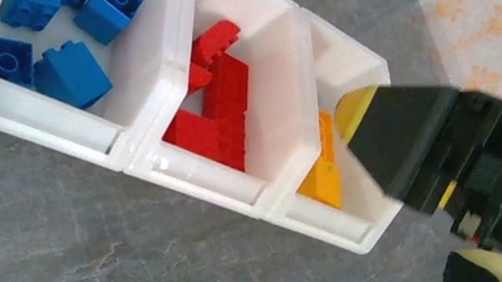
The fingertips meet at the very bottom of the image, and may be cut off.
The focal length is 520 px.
[request] Need to know: does aligning with the tray at 30,120 require a leftward move of the jaws?
[reply] Yes
[request] How far must the jaws travel forward to reach the level of the tray at 30,120 (m)?
[reply] 0.191
